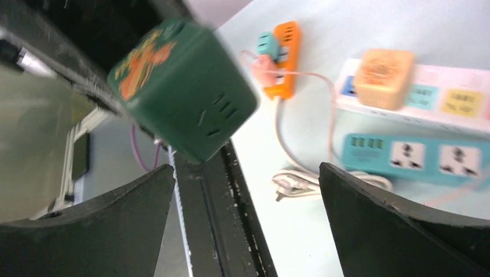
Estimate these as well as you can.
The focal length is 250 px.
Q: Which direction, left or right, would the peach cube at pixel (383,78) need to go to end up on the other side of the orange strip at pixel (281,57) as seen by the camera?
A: Left.
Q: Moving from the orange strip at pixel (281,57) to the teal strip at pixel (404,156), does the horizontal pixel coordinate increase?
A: Yes.
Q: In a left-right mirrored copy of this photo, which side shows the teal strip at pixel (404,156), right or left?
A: Left.
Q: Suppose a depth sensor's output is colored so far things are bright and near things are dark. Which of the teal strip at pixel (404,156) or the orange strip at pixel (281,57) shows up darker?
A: The teal strip.
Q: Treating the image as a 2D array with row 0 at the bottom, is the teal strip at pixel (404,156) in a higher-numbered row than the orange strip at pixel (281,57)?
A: No.
